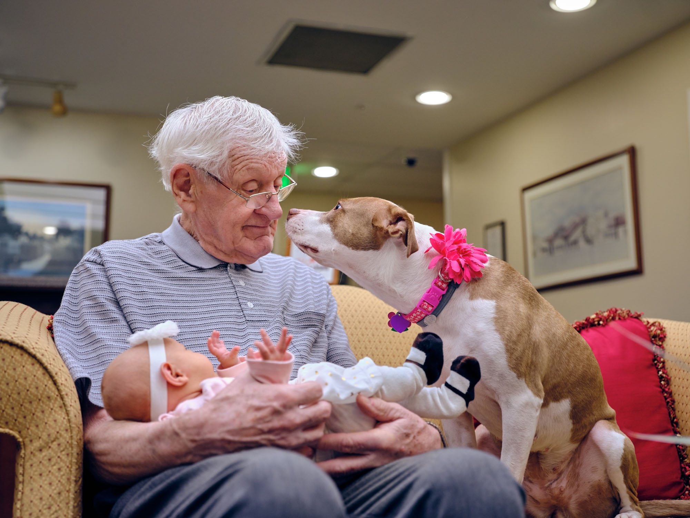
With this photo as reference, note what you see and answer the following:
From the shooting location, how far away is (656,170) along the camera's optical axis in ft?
12.0

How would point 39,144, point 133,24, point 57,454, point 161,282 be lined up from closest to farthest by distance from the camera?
point 57,454 < point 161,282 < point 133,24 < point 39,144

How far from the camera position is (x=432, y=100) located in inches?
181

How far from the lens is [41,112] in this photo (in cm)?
504

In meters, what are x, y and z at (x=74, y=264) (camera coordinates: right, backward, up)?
(-2.16, -4.96, -0.04)

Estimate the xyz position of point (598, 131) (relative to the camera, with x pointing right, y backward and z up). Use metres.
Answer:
(1.68, -4.12, 0.84)

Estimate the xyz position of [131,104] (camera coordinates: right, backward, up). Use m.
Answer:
(-1.67, -4.87, 1.21)

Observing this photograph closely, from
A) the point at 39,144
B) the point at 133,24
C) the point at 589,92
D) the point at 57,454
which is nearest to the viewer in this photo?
the point at 57,454

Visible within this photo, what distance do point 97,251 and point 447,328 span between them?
32.1 inches

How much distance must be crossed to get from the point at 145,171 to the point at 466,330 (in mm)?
4444

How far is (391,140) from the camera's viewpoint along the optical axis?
18.1ft

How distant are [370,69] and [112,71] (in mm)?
1736

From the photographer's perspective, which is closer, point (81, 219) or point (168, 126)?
point (168, 126)

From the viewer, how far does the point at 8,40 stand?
3742 mm

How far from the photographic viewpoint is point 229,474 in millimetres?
857

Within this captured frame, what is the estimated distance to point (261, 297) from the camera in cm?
151

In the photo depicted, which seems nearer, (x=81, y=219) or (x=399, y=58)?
(x=399, y=58)

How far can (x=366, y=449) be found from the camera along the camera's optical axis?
106 cm

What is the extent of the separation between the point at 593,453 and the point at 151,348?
1.08 metres

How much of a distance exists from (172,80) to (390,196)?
12.4 feet

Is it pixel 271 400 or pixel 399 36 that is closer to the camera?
pixel 271 400

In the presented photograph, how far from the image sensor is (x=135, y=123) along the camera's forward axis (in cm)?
523

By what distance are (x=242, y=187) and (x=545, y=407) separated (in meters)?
0.90
